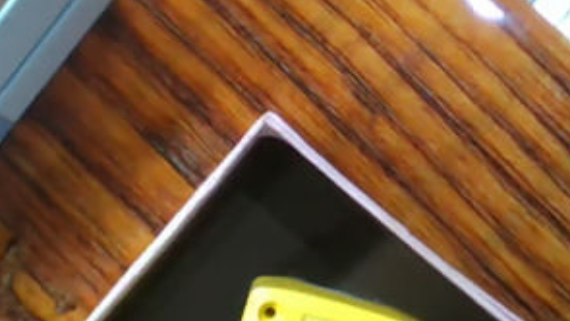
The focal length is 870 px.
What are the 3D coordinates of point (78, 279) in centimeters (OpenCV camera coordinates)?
(-8.7, 5.1, 37.9)

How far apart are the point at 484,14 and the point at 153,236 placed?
172 mm

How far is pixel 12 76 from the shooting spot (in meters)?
0.345

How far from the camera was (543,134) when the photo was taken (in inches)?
14.66

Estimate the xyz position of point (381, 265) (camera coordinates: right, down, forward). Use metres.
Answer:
(0.041, 0.044, 0.365)

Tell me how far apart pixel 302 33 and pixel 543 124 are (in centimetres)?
11.2

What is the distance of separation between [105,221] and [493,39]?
18.5 centimetres

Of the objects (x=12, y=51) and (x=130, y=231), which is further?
(x=130, y=231)

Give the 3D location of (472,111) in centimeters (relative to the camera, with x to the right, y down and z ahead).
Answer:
(8.1, -2.1, 37.5)

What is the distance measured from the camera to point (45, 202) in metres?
0.382

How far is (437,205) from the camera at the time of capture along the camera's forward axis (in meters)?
0.373

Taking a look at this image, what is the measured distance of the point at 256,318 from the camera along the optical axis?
0.301 m

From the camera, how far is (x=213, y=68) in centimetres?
38.2

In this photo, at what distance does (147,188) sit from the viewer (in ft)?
1.247

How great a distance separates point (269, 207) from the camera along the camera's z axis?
0.368 m

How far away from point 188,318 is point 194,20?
12.7cm

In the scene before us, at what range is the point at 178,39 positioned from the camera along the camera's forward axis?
384mm

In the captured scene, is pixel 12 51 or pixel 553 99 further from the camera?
pixel 553 99

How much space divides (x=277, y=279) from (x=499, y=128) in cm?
12.1

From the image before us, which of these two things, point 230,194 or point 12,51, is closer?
point 12,51

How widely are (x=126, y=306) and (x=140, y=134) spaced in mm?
73
